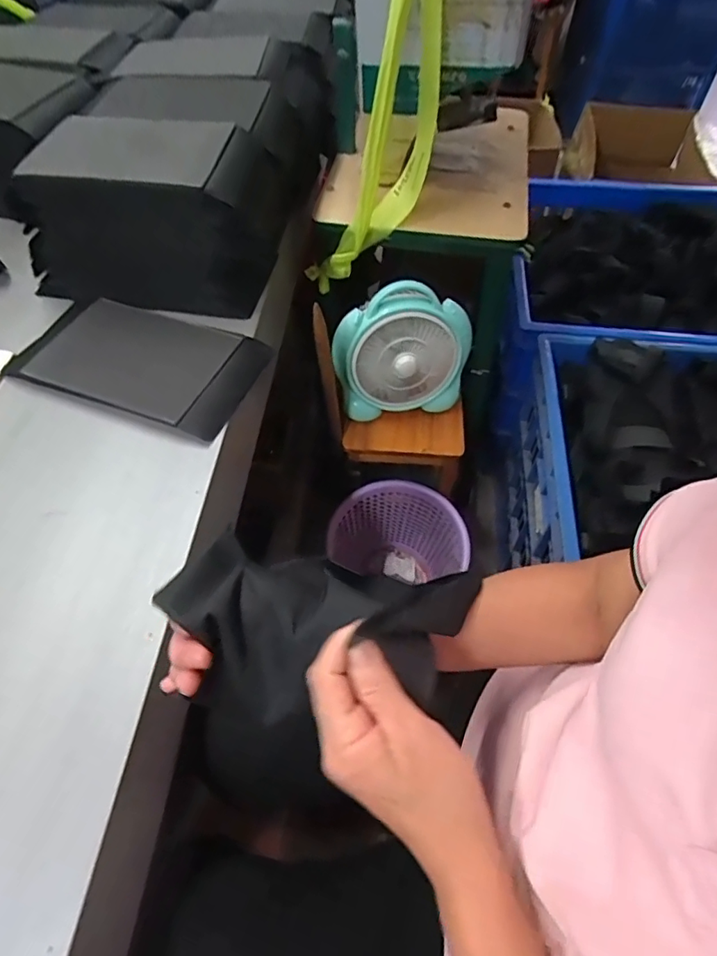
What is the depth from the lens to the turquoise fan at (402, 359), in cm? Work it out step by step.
Edges: (402, 279), (401, 412)
True size across the line of sight: about 23.5 cm
Apparent size = sqrt((402 - 401)^2 + (412 - 279)^2) = 133 px
Focal length: about 530 px
Depth = focal length * true size / apparent size = 530 * 23.5 / 133 = 93.6 cm
